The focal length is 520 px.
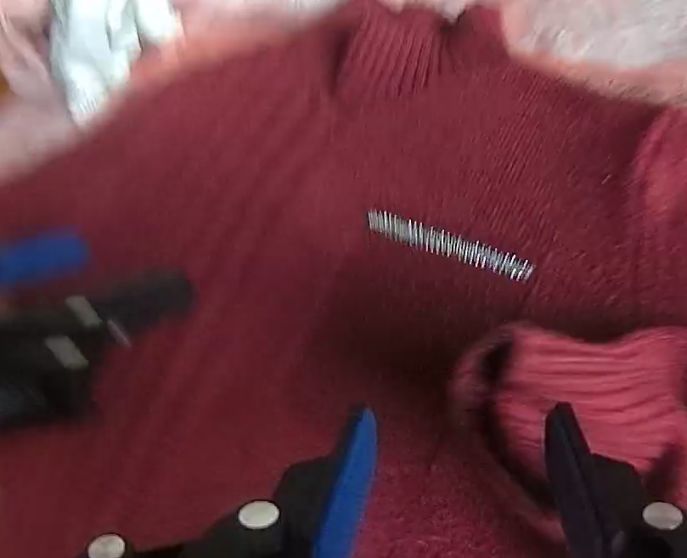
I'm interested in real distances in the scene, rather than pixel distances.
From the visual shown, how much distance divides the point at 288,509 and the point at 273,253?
19.1cm

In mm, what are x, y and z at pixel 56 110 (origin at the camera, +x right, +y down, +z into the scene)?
(-377, -209, 567)

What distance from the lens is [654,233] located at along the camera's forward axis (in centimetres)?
17.5

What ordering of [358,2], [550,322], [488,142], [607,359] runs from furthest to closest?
[358,2] → [488,142] → [550,322] → [607,359]

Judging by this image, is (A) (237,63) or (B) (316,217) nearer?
(B) (316,217)

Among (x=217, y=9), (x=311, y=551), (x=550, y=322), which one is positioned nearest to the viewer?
(x=311, y=551)

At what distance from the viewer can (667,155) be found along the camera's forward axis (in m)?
0.182

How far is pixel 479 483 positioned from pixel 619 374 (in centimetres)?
6.6

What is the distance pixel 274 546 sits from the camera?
0.244 feet

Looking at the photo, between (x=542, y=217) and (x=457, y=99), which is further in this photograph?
(x=457, y=99)

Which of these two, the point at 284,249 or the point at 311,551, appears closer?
the point at 311,551

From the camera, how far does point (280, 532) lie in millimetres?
77

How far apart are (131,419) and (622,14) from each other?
0.371 meters

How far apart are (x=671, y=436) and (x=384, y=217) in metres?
0.159

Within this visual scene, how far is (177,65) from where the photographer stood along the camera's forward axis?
1.452 ft

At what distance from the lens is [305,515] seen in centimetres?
8.3

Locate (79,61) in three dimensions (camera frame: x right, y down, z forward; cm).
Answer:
(-27.7, -21.3, 44.4)

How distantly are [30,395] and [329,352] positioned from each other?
0.442ft

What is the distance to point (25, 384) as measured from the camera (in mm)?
122

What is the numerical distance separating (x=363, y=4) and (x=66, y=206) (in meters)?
0.291

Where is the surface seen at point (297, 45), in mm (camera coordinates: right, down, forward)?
(-39, -163, 342)

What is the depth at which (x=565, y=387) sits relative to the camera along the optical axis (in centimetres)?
15.3

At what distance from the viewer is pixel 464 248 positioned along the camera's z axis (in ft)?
0.712
